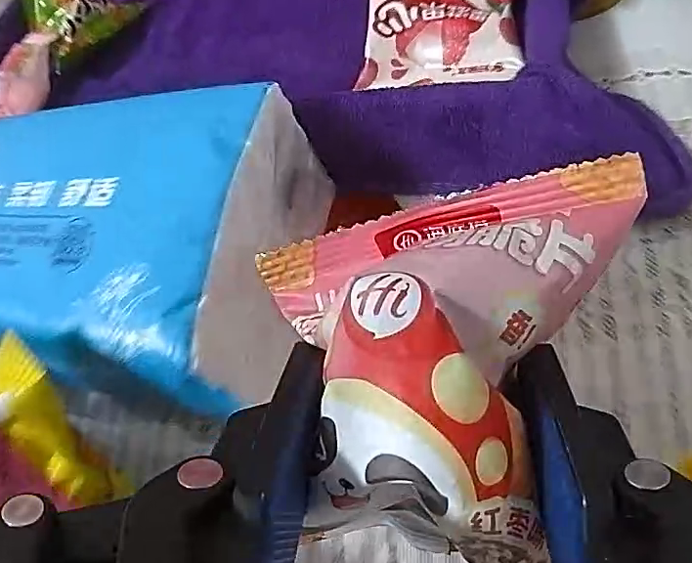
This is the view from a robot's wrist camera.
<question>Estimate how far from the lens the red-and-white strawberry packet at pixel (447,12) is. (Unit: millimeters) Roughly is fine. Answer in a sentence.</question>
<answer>It's about 204 millimeters away.</answer>
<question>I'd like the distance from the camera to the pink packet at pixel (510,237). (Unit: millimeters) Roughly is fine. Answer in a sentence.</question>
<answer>I'd estimate 100 millimeters.</answer>
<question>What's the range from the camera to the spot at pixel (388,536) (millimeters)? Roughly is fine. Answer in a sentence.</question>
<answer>The spot at pixel (388,536) sits about 156 millimeters away.</answer>
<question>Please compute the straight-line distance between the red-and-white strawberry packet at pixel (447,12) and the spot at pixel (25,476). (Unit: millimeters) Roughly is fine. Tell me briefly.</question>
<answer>~207 millimeters</answer>
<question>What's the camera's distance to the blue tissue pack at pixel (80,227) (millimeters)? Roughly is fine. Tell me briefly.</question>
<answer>Roughly 160 millimeters.</answer>
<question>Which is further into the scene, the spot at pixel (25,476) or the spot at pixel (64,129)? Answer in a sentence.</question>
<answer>The spot at pixel (64,129) is farther.</answer>
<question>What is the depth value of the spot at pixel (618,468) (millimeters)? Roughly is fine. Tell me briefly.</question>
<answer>Looks like 77 millimeters.</answer>
